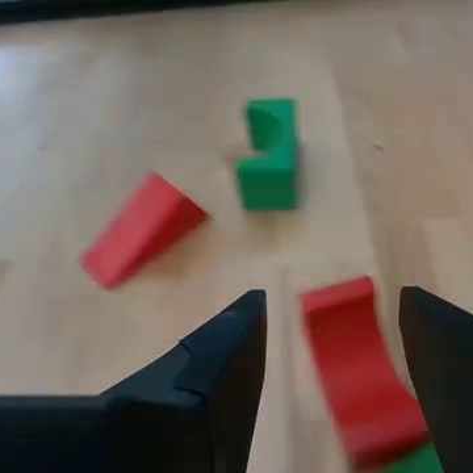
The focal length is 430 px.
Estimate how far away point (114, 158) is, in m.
0.270
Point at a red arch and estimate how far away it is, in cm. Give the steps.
Position in the image: (354, 365)
Endpoints: (322, 386), (391, 360)
Size in pixels = √((391 − 322)² + (386 − 360)²) = 74 px
True size ≈ 2.9 cm
Depth = focal length × true size / size in pixels = 430 × 2.9 / 74 = 16.9 cm
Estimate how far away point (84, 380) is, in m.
0.180
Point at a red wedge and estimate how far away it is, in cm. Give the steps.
Position in the image: (142, 229)
Endpoints: (103, 286), (180, 192)
Size in pixels = √((180 − 103)² + (286 − 192)²) = 122 px
True size ≈ 5.9 cm
Depth = focal length × true size / size in pixels = 430 × 5.9 / 122 = 20.8 cm
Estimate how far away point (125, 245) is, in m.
0.211
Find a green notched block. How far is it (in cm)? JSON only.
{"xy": [268, 155], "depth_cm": 21.6}
